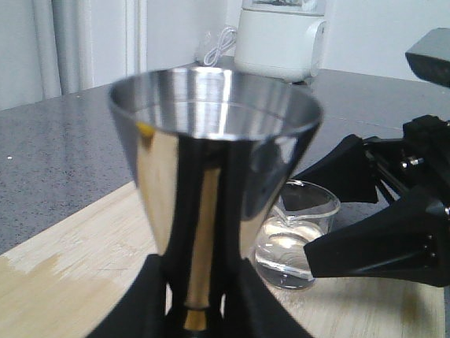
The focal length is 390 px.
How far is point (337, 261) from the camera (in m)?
0.223
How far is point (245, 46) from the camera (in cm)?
97.9
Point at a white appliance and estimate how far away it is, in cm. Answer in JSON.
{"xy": [281, 33], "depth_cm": 93.0}
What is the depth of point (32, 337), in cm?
21.6
